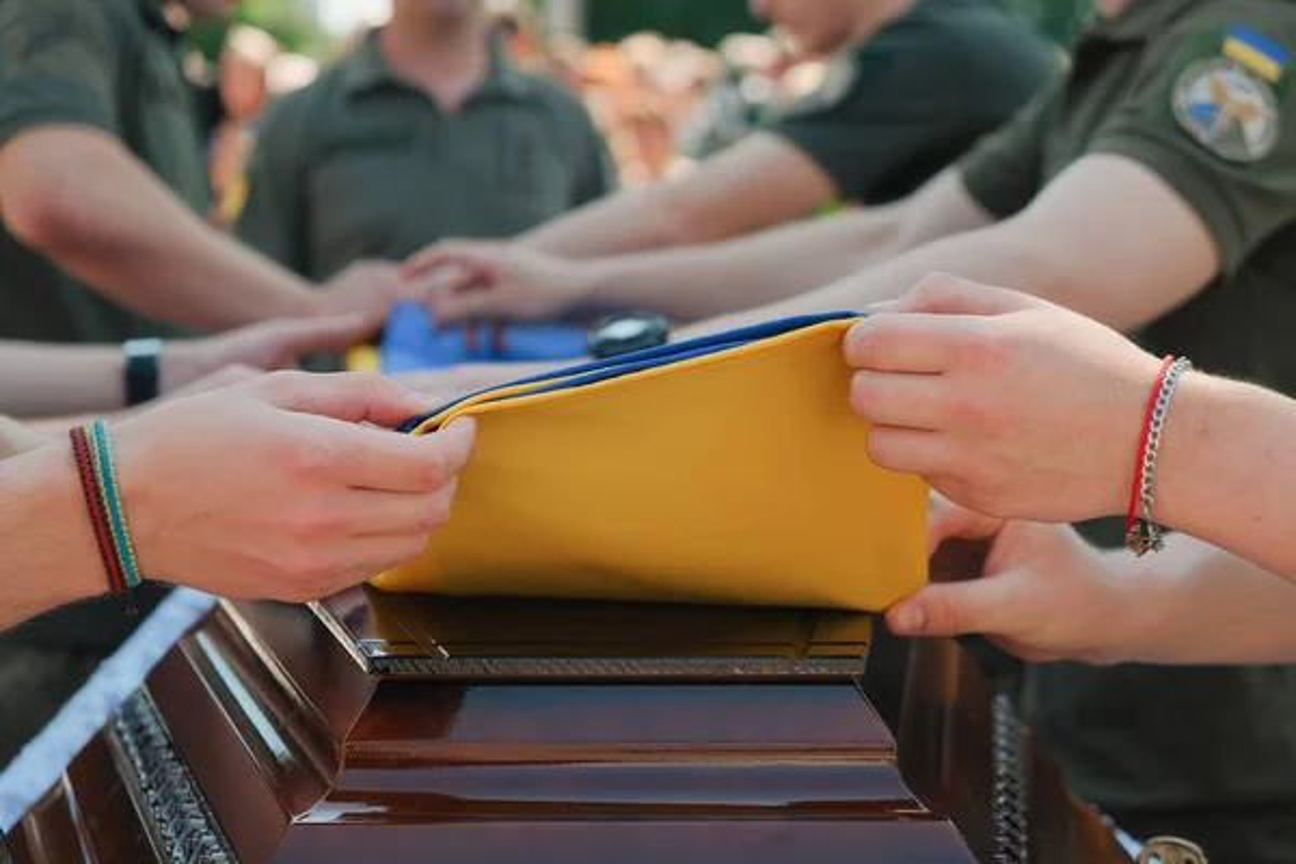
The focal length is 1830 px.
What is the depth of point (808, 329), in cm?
90.0
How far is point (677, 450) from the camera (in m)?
0.917
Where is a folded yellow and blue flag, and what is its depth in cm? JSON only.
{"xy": [681, 482], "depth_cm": 92.6}
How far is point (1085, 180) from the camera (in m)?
1.248
